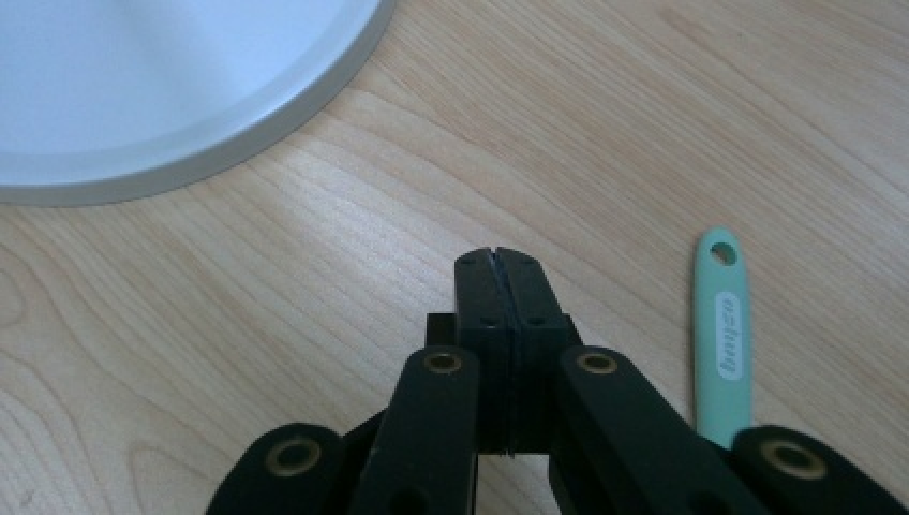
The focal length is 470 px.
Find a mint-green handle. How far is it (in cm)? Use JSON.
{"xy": [721, 331], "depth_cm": 12.9}
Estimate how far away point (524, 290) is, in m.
0.086
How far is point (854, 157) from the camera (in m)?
0.154
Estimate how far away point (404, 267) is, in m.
0.140
